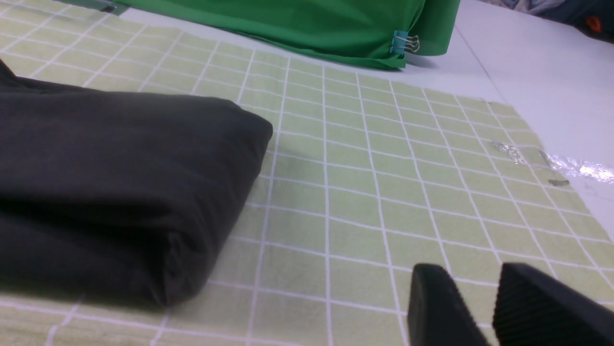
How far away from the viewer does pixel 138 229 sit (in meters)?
0.24

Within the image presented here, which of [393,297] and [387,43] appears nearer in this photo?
[393,297]

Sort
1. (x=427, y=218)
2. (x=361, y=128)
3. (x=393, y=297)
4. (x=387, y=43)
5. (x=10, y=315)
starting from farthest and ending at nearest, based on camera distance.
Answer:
(x=387, y=43), (x=361, y=128), (x=427, y=218), (x=393, y=297), (x=10, y=315)

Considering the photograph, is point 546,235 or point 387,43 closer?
point 546,235

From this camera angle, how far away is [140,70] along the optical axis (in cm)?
48.4

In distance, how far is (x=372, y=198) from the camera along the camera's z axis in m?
0.39

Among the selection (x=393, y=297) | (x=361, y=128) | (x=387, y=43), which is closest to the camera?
(x=393, y=297)

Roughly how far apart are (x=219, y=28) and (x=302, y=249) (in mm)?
437

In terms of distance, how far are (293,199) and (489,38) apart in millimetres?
779

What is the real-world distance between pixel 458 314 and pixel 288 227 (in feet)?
0.82

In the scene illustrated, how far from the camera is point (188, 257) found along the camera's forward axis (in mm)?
237

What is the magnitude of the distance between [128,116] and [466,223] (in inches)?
11.49

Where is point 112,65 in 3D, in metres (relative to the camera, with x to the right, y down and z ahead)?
(-0.222, -0.126, 0.478)

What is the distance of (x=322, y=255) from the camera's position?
1.044 ft

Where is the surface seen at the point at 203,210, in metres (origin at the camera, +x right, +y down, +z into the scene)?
(-0.065, 0.017, 0.253)

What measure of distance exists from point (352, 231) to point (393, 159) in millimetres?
133

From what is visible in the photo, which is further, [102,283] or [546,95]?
[546,95]

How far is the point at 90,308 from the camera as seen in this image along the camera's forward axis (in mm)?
243

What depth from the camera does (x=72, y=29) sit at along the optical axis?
1.712 feet

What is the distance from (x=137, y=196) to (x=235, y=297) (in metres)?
0.09

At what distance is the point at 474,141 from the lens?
1.736ft

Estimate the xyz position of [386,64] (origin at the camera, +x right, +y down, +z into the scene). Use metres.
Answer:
(0.107, -0.176, 0.661)

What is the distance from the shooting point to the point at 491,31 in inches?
39.58
